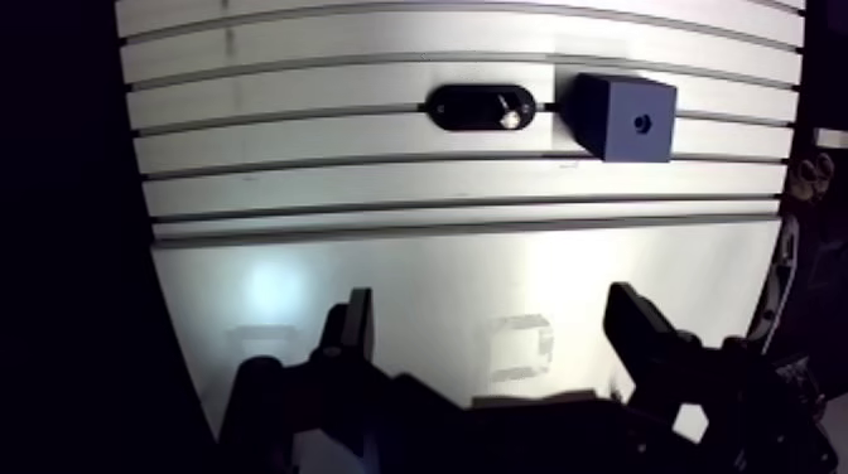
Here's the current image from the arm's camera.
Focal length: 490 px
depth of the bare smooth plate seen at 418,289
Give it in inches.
20.7 in
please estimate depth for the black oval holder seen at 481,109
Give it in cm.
44.0 cm
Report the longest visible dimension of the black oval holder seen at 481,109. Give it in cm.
11.1 cm
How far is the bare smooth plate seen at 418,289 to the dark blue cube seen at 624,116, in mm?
279 mm
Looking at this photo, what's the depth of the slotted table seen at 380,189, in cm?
48.8 cm
